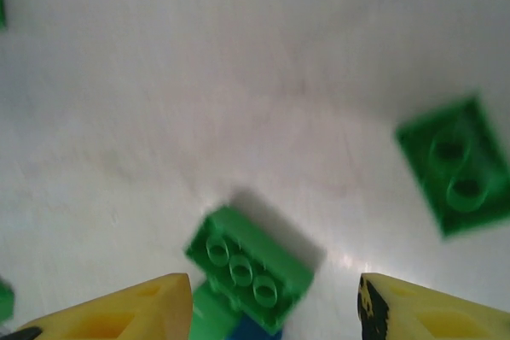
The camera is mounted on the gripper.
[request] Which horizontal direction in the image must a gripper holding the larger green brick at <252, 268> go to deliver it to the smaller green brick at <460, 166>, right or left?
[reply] right
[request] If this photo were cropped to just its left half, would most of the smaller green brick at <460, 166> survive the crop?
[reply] no
